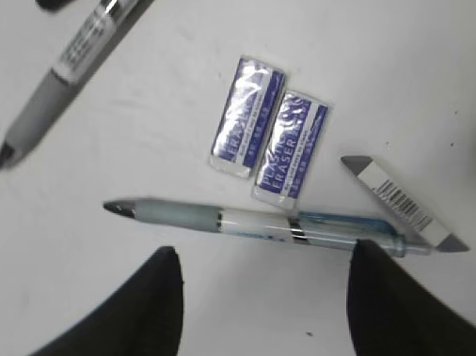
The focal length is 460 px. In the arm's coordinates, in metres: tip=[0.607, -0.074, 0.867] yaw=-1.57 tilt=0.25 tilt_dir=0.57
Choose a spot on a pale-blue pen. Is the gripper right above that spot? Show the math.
Pale-blue pen: at (251, 223)
Going straight down, the gripper lands at: (288, 203)
Gap right in the picture ≈ -0.016 m
Gap up in the picture ≈ -0.010 m
Picture right, in the arm's axes = (cos(yaw), sin(yaw)) = (cos(-1.57), sin(-1.57)) = (0.001, -1.000)
Picture up, in the arm's axes = (-sin(yaw), cos(yaw)) = (1.000, 0.001)
Move = gap right * picture right + gap up * picture up = -0.016 * (0.001, -1.000) + (-0.010) * (1.000, 0.001) = (-0.010, 0.016) m
New position = tip + move = (0.607, -0.074) + (-0.010, 0.016) = (0.597, -0.058) m
Length of the move = sqrt((-0.010)^2 + 0.016^2) = 0.019 m
Lined up (within 0.02 m)? 0.019 < 0.02, so yes
